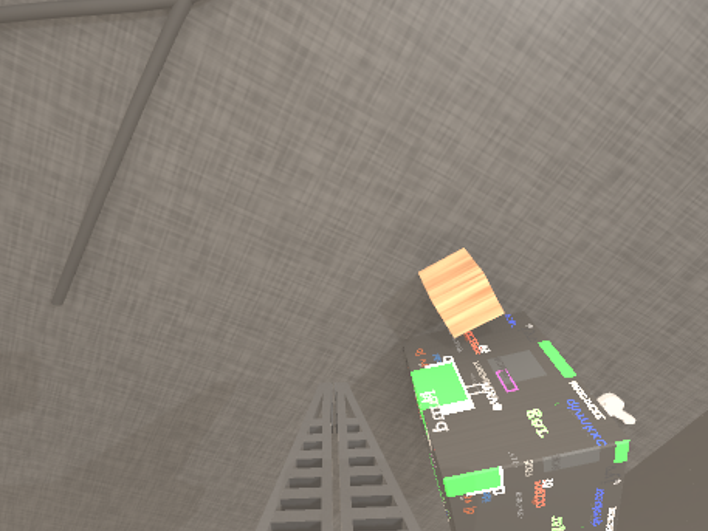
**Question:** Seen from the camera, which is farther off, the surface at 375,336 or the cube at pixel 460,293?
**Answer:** The surface at 375,336.

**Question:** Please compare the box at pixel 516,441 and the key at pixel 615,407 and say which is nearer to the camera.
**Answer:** The box.

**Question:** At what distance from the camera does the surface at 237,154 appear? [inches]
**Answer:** 7.6 inches.

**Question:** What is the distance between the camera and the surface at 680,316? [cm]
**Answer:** 27.1 centimetres.

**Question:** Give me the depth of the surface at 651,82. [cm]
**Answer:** 19.5 centimetres.

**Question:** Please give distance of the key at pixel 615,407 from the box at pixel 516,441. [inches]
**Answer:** 6.9 inches.

